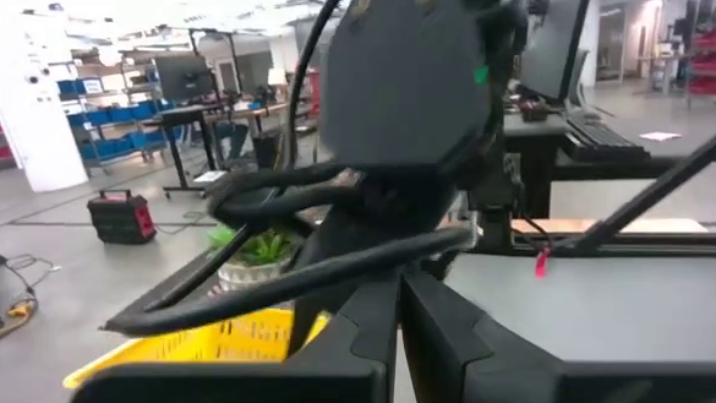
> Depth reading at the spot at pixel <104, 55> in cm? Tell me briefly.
Roughly 483 centimetres.
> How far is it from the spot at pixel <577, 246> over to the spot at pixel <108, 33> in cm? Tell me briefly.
Close to 570 centimetres.
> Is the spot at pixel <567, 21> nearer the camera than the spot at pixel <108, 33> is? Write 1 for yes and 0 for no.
1
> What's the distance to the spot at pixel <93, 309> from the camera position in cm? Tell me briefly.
Somewhere near 241 centimetres.
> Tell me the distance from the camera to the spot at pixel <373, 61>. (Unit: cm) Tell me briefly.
The camera is 15 centimetres from the spot at pixel <373, 61>.
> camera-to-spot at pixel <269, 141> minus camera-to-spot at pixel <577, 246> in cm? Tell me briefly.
Close to 368 centimetres.
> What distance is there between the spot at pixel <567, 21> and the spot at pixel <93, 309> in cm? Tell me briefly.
That's roughly 283 centimetres.
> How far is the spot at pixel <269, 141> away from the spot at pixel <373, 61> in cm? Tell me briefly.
approx 431 centimetres
